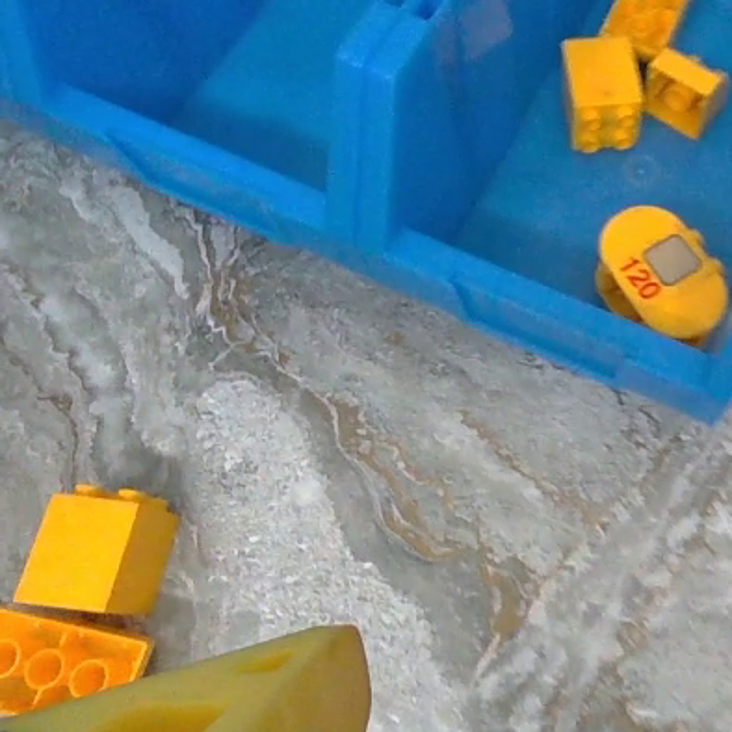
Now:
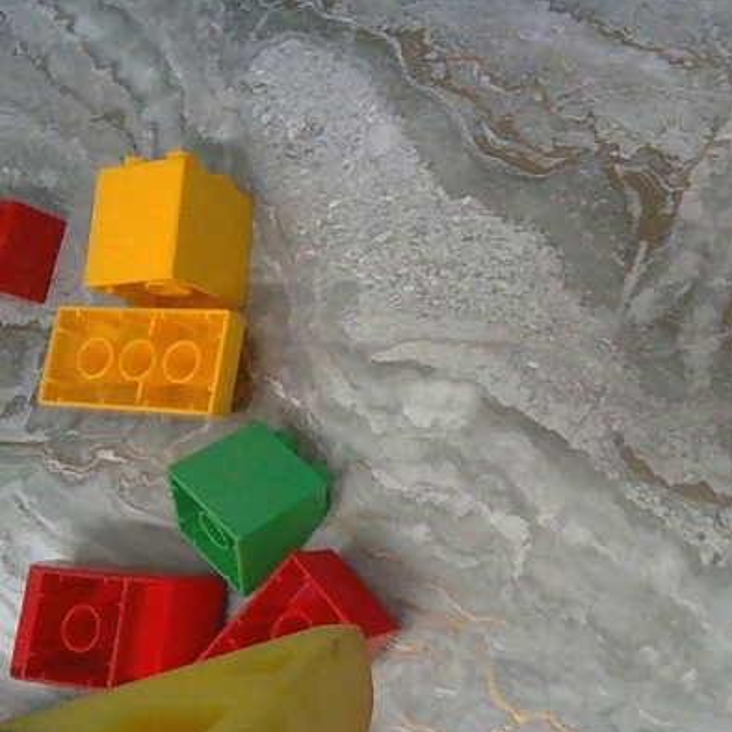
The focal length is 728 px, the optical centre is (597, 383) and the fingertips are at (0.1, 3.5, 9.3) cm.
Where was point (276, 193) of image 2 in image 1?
[203, 515]
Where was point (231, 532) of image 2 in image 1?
out of view
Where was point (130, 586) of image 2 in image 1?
out of view
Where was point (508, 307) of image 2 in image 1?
[384, 665]
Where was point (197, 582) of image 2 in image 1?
out of view
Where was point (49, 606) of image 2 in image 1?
out of view
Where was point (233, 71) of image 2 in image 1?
[186, 392]
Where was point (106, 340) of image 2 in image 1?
[17, 644]
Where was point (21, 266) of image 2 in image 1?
out of view
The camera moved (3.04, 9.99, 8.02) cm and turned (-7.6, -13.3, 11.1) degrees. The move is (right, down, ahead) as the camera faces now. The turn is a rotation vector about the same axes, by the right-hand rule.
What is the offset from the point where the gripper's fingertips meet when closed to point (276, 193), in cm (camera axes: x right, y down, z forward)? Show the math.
Match in image 1: (203, 515)
Lens distortion: small
Without the rotation = (203, 515) rotated by (7.6, 13.3, -11.1) degrees = (424, 460)
Parallax in y = 460 - 193 = 267 px
Pixels from centre = 460 - 383 = 77 px
Depth = (focal length * move down - pixels from centre * move ahead) / parallax = (728 * 9.99 - 77 * 8.02) / 267 = (7272.72 - 617.54) / 267 = 6655.18 / 267 = 24.9 cm
Right of the camera = (x - centre x) * depth / focal length = (276 - 597) * 24.9 / 728 = -11.0 cm
Down from the camera = (y - centre y) * depth / focal length = (193 - 383) * 24.9 / 728 = -6.5 cm
Offset = (right, down, depth) - fingertips = (-11.0, -6.5, 24.9) - (0.1, 3.5, 9.3) = (-11.1, -10.0, 15.6) cm
Would closing now pinch that exact spot? no
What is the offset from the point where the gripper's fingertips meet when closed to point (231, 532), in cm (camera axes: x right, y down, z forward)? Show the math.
Match in image 1: out of view, so can't triangulate
Estimated depth ≈ 18.9 cm
Right of the camera = (x - centre x) * depth / focal length = (231 - 597) * 18.9 / 728 = -9.5 cm
Down from the camera = (y - centre y) * depth / focal length = (532 - 383) * 18.9 / 728 = 3.9 cm
Offset = (right, down, depth) - fingertips = (-9.5, 3.9, 18.9) - (0.1, 3.5, 9.3) = (-9.6, 0.4, 9.6) cm
Would closing now pinch that exact spot? no
